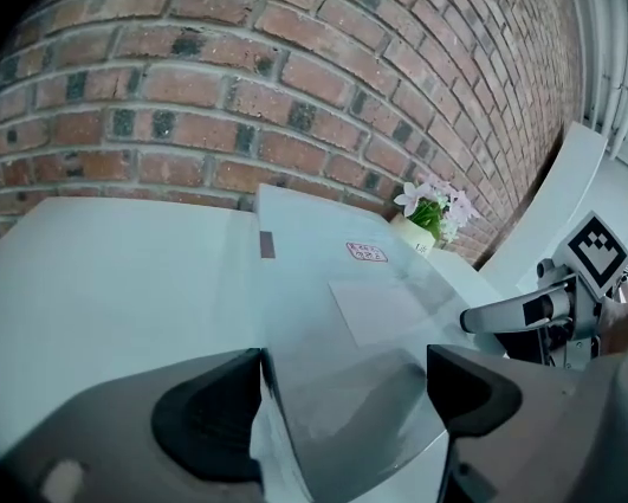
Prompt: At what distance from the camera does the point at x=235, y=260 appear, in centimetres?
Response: The camera sees the point at x=235, y=260 at a depth of 20.3 centimetres.

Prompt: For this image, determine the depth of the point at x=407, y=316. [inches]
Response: From where the picture was taken, the point at x=407, y=316 is about 4.5 inches away.

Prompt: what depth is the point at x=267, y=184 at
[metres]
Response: Looking through the camera, the point at x=267, y=184 is about 0.292 metres away.

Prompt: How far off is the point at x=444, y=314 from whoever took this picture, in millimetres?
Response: In camera coordinates, the point at x=444, y=314 has a depth of 124 millimetres.

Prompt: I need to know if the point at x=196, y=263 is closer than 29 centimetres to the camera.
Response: yes

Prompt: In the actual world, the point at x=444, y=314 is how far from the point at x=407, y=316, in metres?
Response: A string stretched from the point at x=444, y=314 to the point at x=407, y=316 would measure 0.046 metres.

